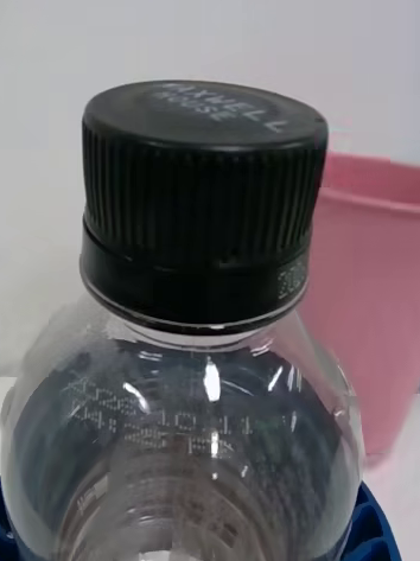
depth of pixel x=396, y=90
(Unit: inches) 17.8 inches
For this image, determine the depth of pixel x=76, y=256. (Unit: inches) 16.6 inches
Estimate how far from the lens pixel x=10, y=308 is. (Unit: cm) 42.4 centimeters
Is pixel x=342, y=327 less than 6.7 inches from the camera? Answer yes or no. no
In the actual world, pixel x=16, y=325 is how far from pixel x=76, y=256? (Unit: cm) 9.0 centimeters
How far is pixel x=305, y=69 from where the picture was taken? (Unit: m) 0.416 meters
